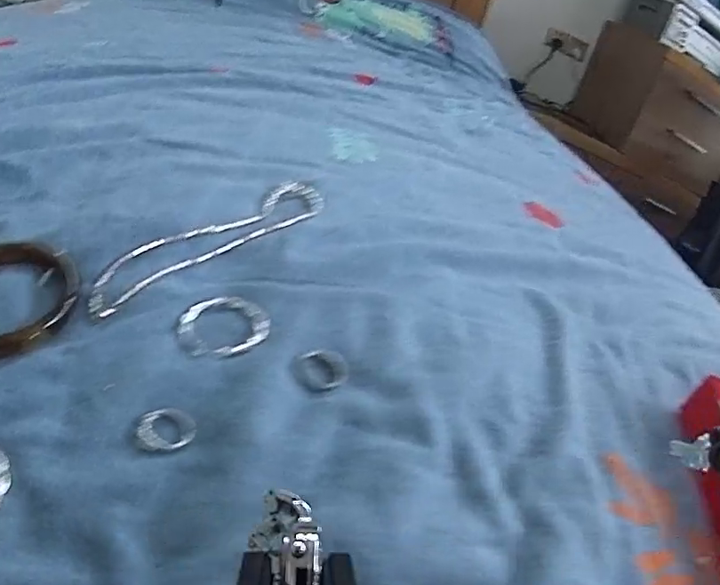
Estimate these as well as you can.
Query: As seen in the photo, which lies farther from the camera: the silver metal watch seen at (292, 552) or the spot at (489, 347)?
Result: spot at (489, 347)
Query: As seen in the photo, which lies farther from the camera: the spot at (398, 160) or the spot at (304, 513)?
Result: spot at (398, 160)
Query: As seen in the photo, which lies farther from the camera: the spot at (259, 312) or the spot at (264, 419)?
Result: spot at (259, 312)
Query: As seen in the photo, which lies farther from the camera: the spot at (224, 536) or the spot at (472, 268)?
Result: spot at (472, 268)
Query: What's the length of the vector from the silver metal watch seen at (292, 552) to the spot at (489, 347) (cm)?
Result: 21.8
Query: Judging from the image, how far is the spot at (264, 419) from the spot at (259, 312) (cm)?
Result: 6.6
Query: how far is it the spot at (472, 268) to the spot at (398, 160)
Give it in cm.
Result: 18.1
